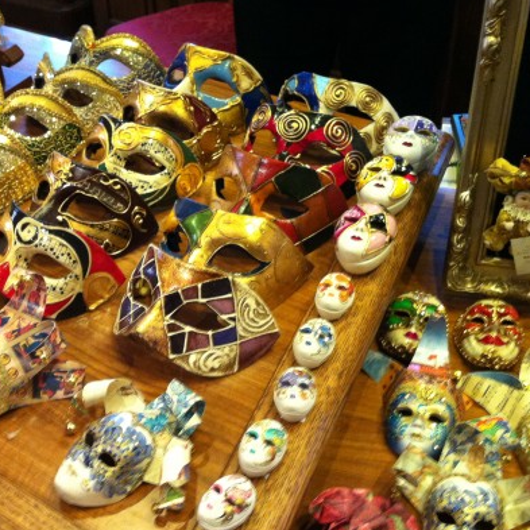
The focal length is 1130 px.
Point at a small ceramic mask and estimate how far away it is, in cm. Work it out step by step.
Pixel: (490, 335)
Endpoints: (472, 305), (509, 367)
Span in pixels = √((509 − 472)² + (367 − 305)²) = 72 px
True span ≈ 7.7 cm
Depth = focal length × true span ÷ span in pixels = 1130 × 7.7 ÷ 72 = 120.8 cm
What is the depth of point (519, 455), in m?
1.12
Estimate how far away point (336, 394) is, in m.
1.11
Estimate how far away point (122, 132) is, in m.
1.36
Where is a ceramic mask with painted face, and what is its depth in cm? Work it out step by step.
Pixel: (294, 394)
Endpoints: (290, 421), (300, 366)
Span in pixels = √((300 − 290)² + (421 − 366)²) = 56 px
True span ≈ 5.3 cm
Depth = focal length × true span ÷ span in pixels = 1130 × 5.3 ÷ 56 = 106.9 cm
